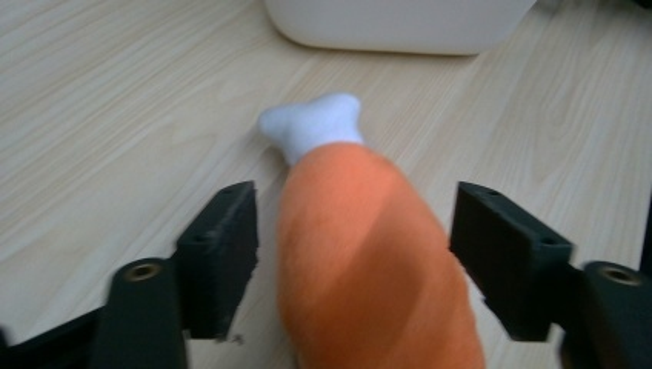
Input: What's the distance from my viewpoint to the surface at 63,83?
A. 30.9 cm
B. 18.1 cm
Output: B. 18.1 cm
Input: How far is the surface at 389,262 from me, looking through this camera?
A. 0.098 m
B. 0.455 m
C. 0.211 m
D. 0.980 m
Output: A. 0.098 m
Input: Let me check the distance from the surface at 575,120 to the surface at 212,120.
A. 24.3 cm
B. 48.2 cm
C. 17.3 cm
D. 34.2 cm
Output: A. 24.3 cm
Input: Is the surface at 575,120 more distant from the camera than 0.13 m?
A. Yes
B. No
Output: A. Yes
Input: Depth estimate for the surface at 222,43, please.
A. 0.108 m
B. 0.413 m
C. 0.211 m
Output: C. 0.211 m
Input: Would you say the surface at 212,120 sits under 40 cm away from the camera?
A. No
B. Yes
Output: B. Yes
